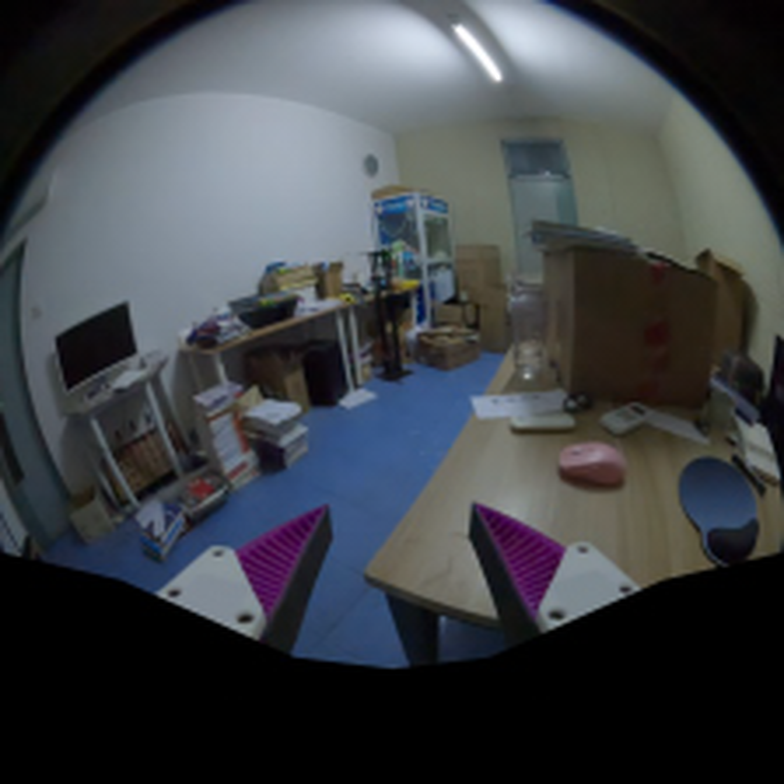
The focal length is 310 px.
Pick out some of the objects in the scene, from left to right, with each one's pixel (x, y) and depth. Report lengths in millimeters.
- stack of books: [159, 523]; 1064 mm
- stack of books: [274, 428]; 1573 mm
- large cardboard box: [278, 372]; 2081 mm
- black computer tower: [323, 362]; 2257 mm
- large cardboard box: [449, 348]; 2721 mm
- large cardboard box: [463, 313]; 3130 mm
- large cardboard box: [477, 267]; 2985 mm
- large cardboard box: [495, 327]; 3114 mm
- white paper sheet: [526, 404]; 576 mm
- clear plastic bottle: [526, 306]; 626 mm
- pink computer mouse: [589, 460]; 346 mm
- white calculator: [628, 418]; 436 mm

